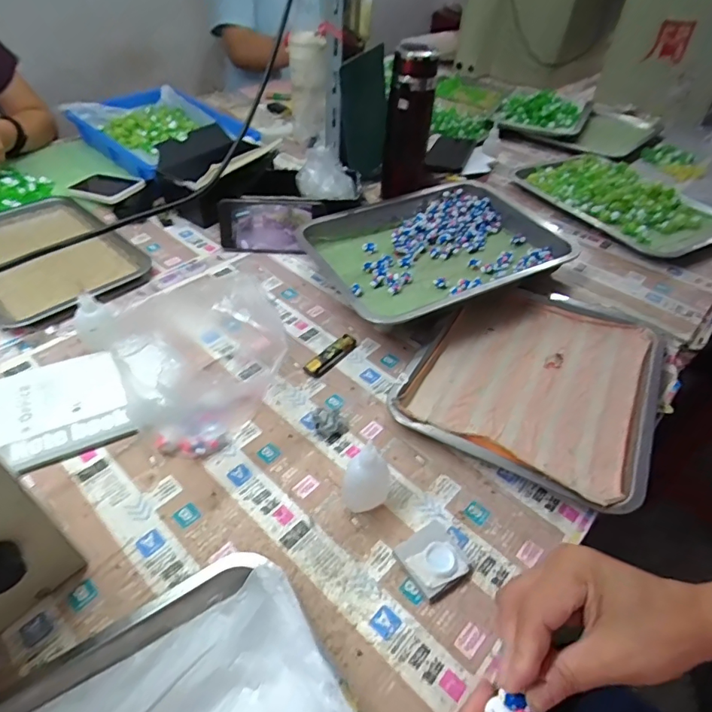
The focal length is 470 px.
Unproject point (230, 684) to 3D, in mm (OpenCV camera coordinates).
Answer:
(-89, 232, 334)

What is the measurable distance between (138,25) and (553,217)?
1801 millimetres

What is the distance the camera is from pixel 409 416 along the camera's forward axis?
0.494 m

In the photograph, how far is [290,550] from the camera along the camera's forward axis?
41.1cm

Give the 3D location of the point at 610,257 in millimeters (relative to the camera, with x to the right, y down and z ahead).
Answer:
(370, -143, 684)

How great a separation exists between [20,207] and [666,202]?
104.2 centimetres

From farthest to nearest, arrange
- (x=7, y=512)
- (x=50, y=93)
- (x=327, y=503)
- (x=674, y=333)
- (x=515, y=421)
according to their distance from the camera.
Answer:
1. (x=50, y=93)
2. (x=674, y=333)
3. (x=515, y=421)
4. (x=327, y=503)
5. (x=7, y=512)

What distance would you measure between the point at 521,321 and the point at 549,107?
0.493 meters

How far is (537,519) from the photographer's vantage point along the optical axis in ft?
1.444

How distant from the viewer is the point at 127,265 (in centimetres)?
67.9

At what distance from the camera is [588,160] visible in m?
0.813

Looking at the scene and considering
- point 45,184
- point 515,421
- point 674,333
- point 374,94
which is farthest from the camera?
point 45,184

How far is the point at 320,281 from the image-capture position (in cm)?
68.2

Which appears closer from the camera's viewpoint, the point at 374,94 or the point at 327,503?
the point at 327,503

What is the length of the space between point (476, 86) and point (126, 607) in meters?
1.106

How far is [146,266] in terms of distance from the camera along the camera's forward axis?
0.679 meters

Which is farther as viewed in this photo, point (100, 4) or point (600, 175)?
point (100, 4)

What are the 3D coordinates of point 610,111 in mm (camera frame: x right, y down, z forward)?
(495, -476, 919)

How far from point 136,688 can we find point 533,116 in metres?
0.977

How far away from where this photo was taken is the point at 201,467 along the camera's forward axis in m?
0.467

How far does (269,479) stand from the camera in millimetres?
462

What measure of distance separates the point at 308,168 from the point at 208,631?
0.585 metres

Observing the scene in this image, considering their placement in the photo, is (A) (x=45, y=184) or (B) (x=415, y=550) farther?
(A) (x=45, y=184)
